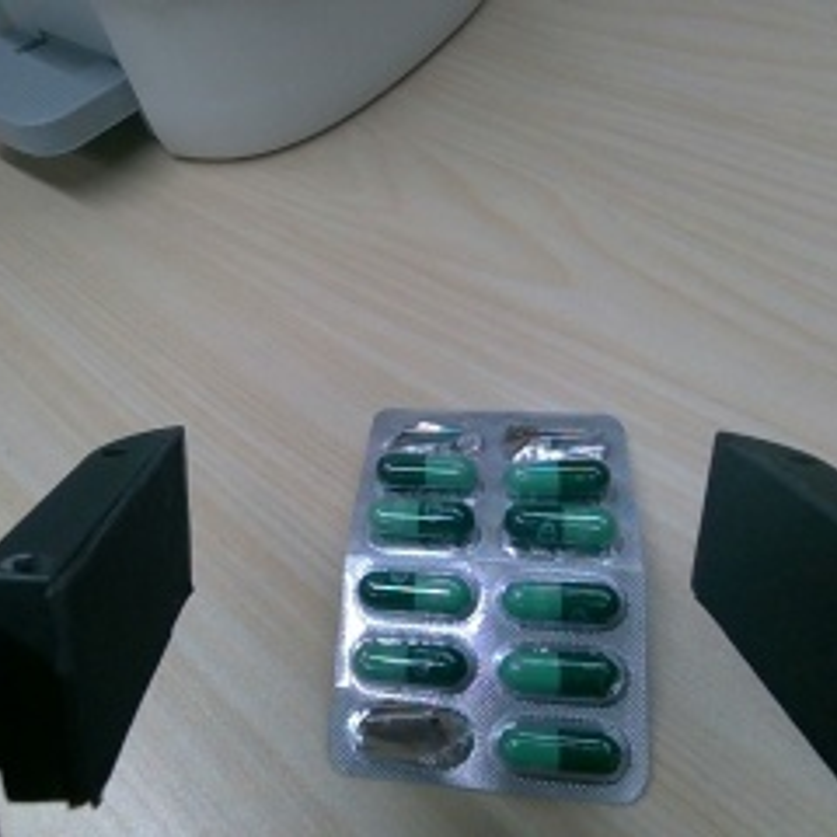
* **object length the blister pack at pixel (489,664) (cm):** 7.7
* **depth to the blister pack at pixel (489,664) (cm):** 13.4
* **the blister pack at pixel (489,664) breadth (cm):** 5.4
